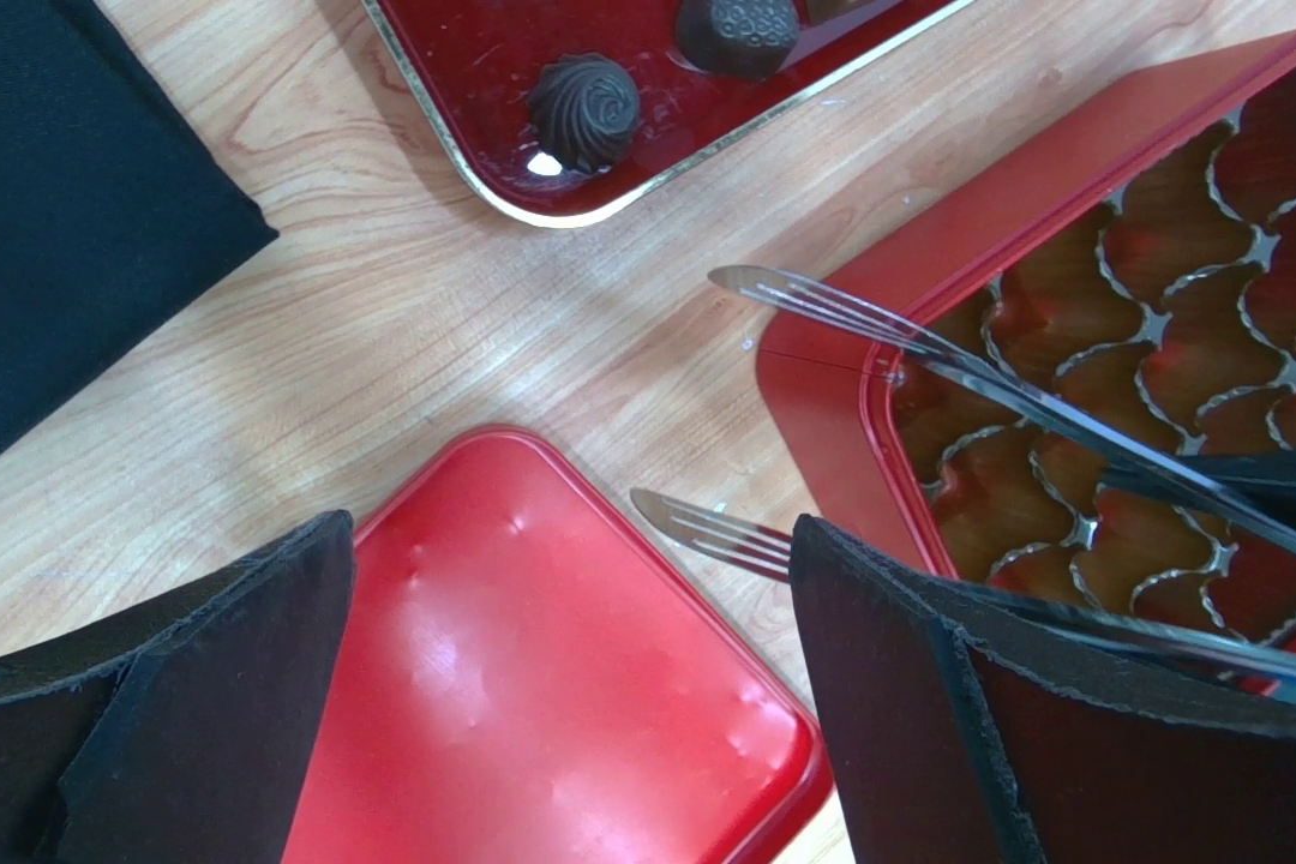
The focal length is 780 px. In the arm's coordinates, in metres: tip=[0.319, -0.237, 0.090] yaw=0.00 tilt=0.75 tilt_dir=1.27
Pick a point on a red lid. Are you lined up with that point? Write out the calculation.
Red lid: at (567, 727)
Where the gripper would land if lowered vertically: (501, 462)
Error right in the image ≈ 0.022 m
Error up in the image ≈ -0.089 m
Image right, in the arm's axes = (cos(yaw), sin(yaw)) = (cos(0.00), sin(0.00)) = (1.000, 0.000)
Image up, in the arm's axes = (-sin(yaw), cos(yaw)) = (0.000, 1.000)
Move = error right × image right + error up × image up = 0.022 × (1.000, 0.000) + (-0.089) × (0.000, 1.000) = (0.022, -0.089) m
New position = tip + move = (0.319, -0.237) + (0.022, -0.089) = (0.341, -0.326) m
Length of the move = √(0.022² + (-0.089)²) = 0.092 m
Lined up (within 0.02 m)? 0.092 ≥ 0.02, so no
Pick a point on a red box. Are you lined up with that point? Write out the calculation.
Red box: at (828, 373)
Where the gripper would land if lowered vertically: (501, 462)
Error right in the image ≈ 0.083 m
Error up in the image ≈ 0.027 m
Image right, in the arm's axes = (cos(yaw), sin(yaw)) = (cos(0.00), sin(0.00)) = (1.000, 0.000)
Image up, in the arm's axes = (-sin(yaw), cos(yaw)) = (0.000, 1.000)
Move = error right × image right + error up × image up = 0.083 × (1.000, 0.000) + 0.027 × (0.000, 1.000) = (0.083, 0.027) m
New position = tip + move = (0.319, -0.237) + (0.083, 0.027) = (0.402, -0.210) m
Length of the move = √(0.083² + 0.027²) = 0.087 m
Lined up (within 0.02 m)? 0.087 ≥ 0.02, so no
